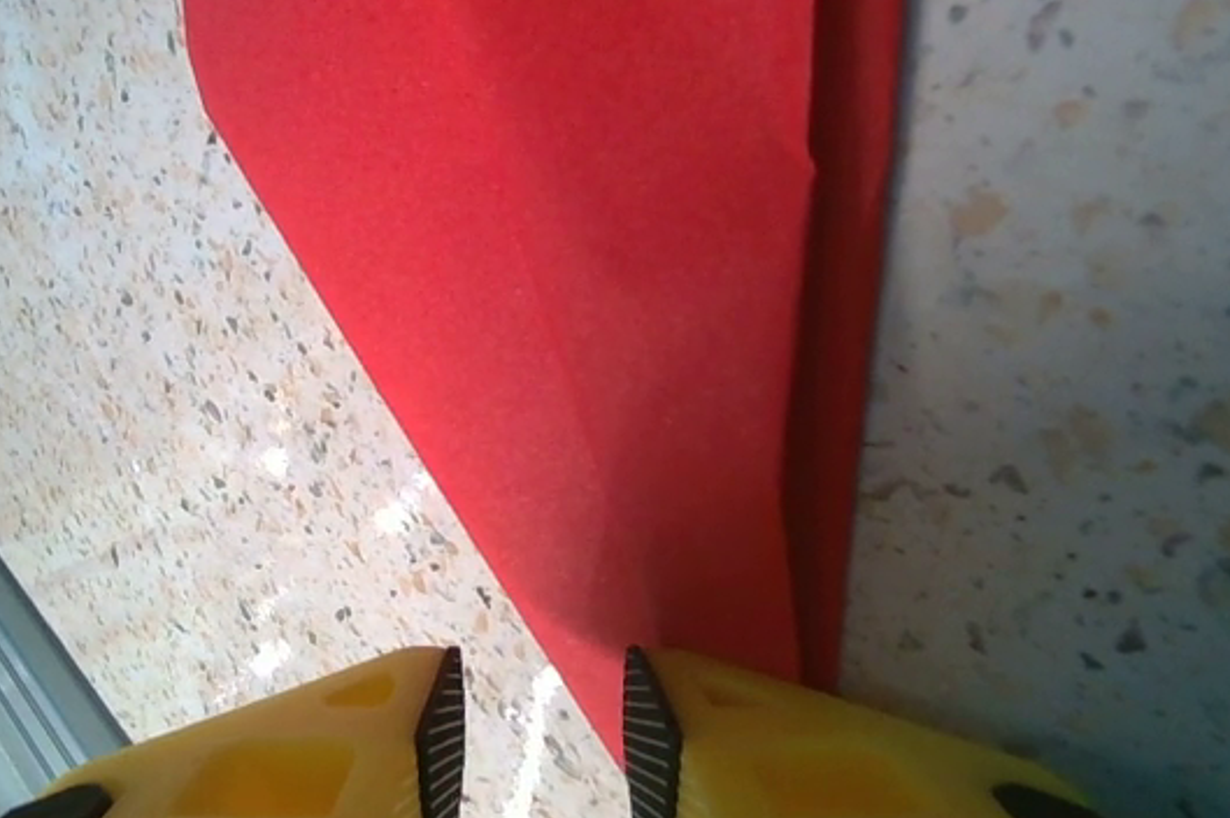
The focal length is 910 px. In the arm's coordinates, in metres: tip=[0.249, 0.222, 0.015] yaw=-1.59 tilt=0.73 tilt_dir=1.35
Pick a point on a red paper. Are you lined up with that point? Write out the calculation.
Red paper: at (501, 19)
Where the gripper would land, going straight down: (609, 644)
Error right in the picture: about -0.012 m
Error up in the picture: about 0.065 m
Picture right, in the arm's axes = (cos(yaw), sin(yaw)) = (cos(-1.59), sin(-1.59)) = (-0.019, -1.000)
Picture up, in the arm's axes = (-sin(yaw), cos(yaw)) = (1.000, -0.019)
Move = error right * picture right + error up * picture up = -0.012 * (-0.019, -1.000) + 0.065 * (1.000, -0.019) = (0.065, 0.011) m
New position = tip + move = (0.249, 0.222) + (0.065, 0.011) = (0.314, 0.233) m
Distance to move = sqrt(0.065^2 + 0.011^2) = 0.066 m
Lined up (within 0.02 m)? 0.066 >= 0.02, so no
